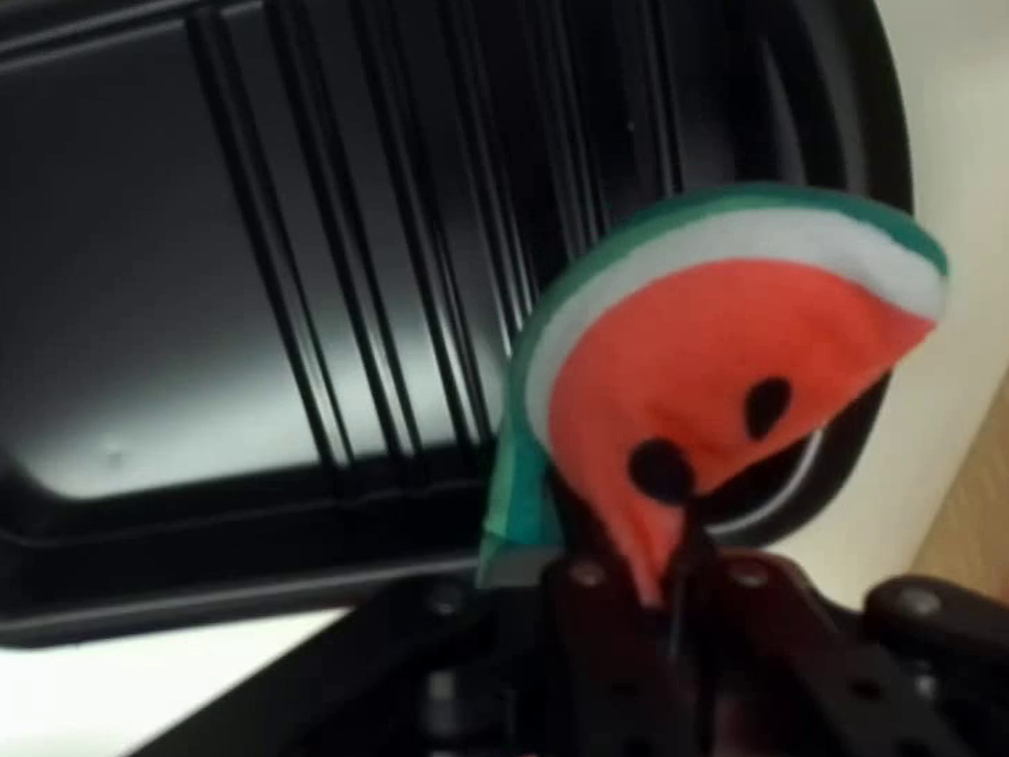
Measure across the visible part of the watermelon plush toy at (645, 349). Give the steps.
Actual size ≈ 3.8 cm
Edge pixels: (568, 272), (757, 461)
Size in the image = √((757 − 568)² + (461 − 272)²) = 267 px
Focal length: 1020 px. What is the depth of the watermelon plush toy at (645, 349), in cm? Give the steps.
Depth = focal length × actual size ÷ size in the image = 1020 × 3.8 ÷ 267 = 14.5 cm
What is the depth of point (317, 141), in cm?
22.2
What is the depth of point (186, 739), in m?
0.096
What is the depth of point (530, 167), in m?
0.219
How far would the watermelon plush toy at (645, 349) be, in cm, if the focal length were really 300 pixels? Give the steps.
Depth = focal length × actual size ÷ size in the image = 300 × 3.8 ÷ 267 = 4.3 cm
